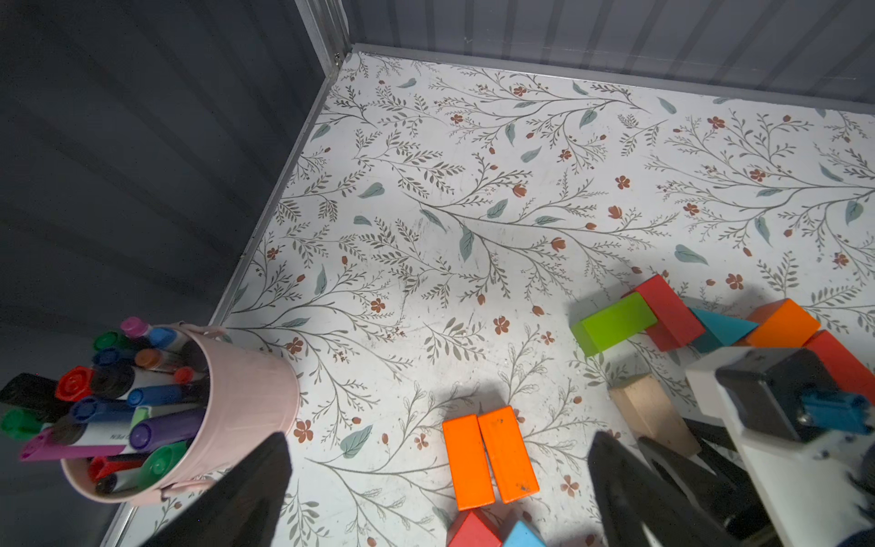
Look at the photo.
1. Please estimate the real-world length of the green brick near (627, 316), taking its longest visible dimension.
A) 4.0 cm
B) 6.7 cm
B
2. Which is farther out, the green brick near (627, 316) or the small red block near (469, 523)?
A) the green brick
B) the small red block
A
